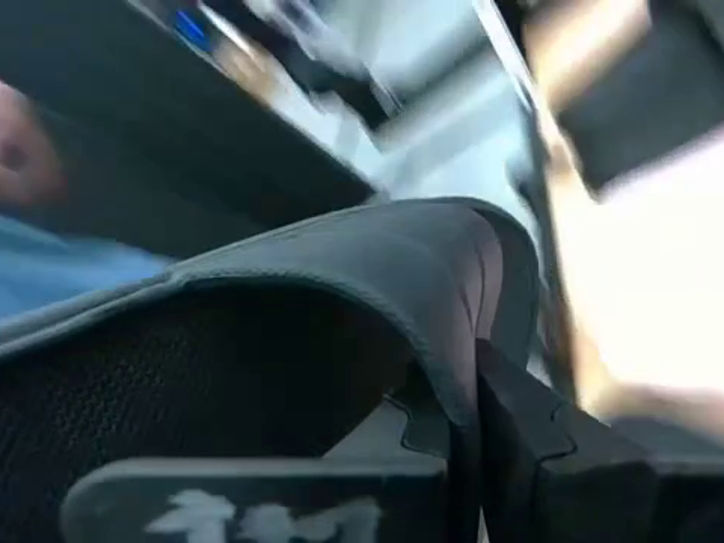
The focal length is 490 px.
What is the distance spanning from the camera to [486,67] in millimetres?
606

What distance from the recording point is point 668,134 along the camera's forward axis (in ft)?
1.196

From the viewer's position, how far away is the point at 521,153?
492 mm

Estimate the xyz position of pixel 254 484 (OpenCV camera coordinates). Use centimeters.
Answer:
(-0.8, 1.5, 3.5)

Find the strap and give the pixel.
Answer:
(377,263)

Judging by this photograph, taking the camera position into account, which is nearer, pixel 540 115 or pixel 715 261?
pixel 715 261

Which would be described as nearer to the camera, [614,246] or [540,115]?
[614,246]

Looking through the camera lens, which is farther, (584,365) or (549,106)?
(549,106)

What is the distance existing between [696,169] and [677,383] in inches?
6.24

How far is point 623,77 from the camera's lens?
0.413 meters

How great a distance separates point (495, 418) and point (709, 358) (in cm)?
30.5

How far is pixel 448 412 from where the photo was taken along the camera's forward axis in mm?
70

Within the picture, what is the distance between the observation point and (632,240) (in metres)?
0.360

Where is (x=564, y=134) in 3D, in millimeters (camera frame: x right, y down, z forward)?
(193, -129, 444)

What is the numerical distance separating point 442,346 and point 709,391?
30.3 centimetres

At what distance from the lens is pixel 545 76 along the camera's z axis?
52.3 centimetres

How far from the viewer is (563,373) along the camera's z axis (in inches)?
14.16

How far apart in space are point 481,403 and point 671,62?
0.426 m
